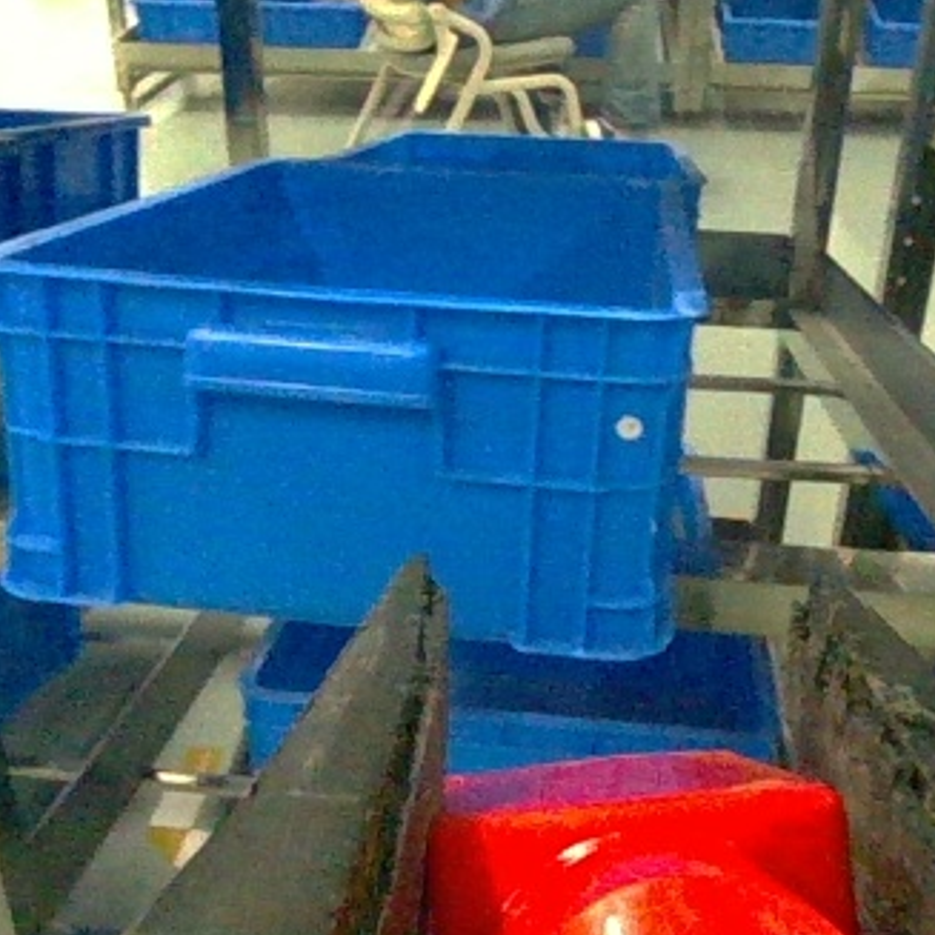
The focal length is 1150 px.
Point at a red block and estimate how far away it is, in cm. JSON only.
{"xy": [670, 876], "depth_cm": 7.1}
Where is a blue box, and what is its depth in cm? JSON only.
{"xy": [295, 376], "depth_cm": 48.2}
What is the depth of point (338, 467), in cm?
51.0
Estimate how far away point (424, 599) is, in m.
0.087
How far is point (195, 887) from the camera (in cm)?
6.3
